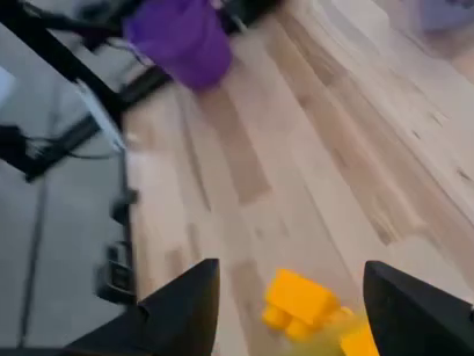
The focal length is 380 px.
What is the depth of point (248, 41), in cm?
70.1
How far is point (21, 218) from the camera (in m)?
2.694
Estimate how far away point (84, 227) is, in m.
2.243
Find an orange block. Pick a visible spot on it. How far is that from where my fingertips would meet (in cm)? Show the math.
Where the fingertips would meet: pixel (295, 275), depth ≈ 10.9 cm
Orange block: pixel (301, 306), depth ≈ 36.4 cm
Ahead = object depth - fingertip depth = 36.4 - 10.9 = 25.5 cm
Right of the fingertips ≈ 3.1 cm
Down from the fingertips ≈ 7.3 cm
Total distance = sqrt(ahead^2 + right^2 + down^2) = sqrt(25.5^2 + 3.1^2 + 7.3^2) = 26.7 cm
